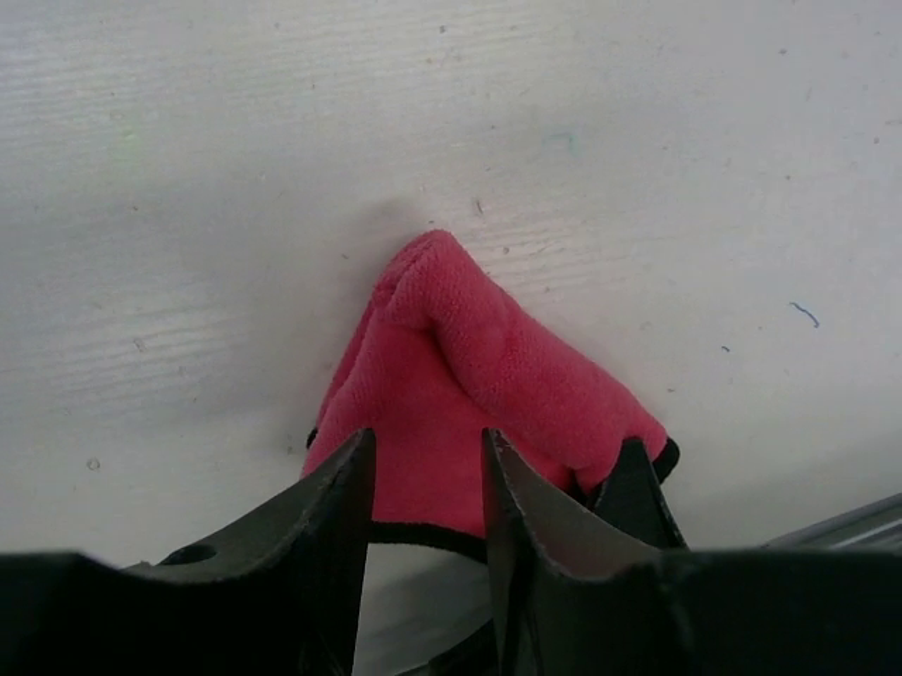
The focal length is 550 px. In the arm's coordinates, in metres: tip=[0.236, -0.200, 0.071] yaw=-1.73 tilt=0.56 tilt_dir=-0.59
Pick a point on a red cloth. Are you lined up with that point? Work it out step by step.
Red cloth: at (446, 359)
Spot straight below the gripper: (406, 382)
Offset right in the image: about 0.013 m
Offset up in the image: about 0.006 m
Image right, in the arm's axes = (cos(yaw), sin(yaw)) = (cos(-1.73), sin(-1.73)) = (-0.159, -0.987)
Image up, in the arm's axes = (-sin(yaw), cos(yaw)) = (0.987, -0.159)
Move = offset right * image right + offset up * image up = 0.013 * (-0.159, -0.987) + 0.006 * (0.987, -0.159) = (0.004, -0.014) m
New position = tip + move = (0.236, -0.200) + (0.004, -0.014) = (0.240, -0.214) m
Length of the move = sqrt(0.004^2 + (-0.014)^2) = 0.015 m
Lined up (within 0.02 m)? 0.015 < 0.02, so yes
